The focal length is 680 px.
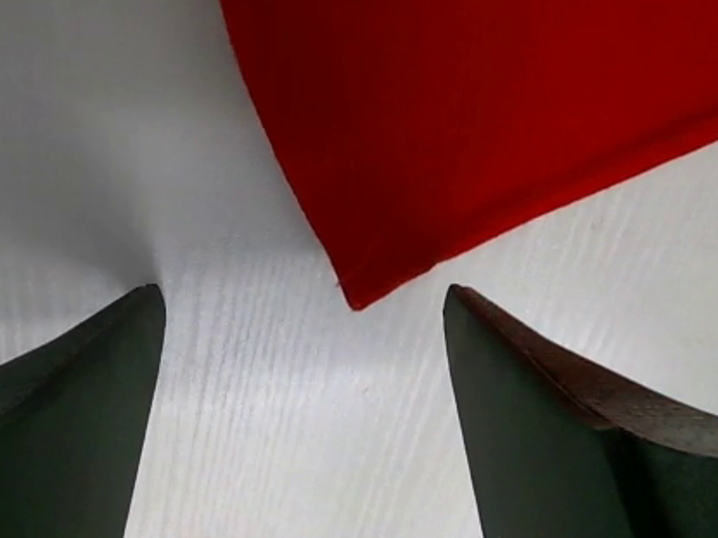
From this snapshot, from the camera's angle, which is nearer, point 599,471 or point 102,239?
point 599,471

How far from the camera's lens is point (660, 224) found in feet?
0.576

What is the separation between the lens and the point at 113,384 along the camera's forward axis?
110 millimetres

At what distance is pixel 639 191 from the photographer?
0.550ft

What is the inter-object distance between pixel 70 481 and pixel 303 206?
0.242 ft

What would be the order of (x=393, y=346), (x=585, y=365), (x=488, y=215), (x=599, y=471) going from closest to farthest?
(x=599, y=471) → (x=585, y=365) → (x=488, y=215) → (x=393, y=346)

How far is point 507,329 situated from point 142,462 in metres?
0.112

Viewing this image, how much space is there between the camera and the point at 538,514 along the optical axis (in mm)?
94

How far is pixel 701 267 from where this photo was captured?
0.615 ft

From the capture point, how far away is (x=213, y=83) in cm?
12.8

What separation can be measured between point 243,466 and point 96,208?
0.088 metres

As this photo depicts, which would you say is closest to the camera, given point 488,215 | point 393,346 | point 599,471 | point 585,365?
point 599,471

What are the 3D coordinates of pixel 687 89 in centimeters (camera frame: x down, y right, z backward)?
(-4.0, 7.2, -15.2)

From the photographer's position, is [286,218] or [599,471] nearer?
[599,471]

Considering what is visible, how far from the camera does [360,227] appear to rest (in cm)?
15.0

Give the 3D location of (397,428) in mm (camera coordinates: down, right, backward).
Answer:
(44, 10, -195)

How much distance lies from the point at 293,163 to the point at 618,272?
9.4cm

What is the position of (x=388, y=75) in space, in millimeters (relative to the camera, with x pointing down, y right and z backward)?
(-38, 6, -133)

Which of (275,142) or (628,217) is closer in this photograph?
(275,142)

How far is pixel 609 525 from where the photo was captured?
0.072 metres

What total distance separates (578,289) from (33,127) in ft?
0.446

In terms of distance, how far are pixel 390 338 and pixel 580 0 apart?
3.52 inches

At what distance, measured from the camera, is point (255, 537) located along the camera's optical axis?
0.683 feet
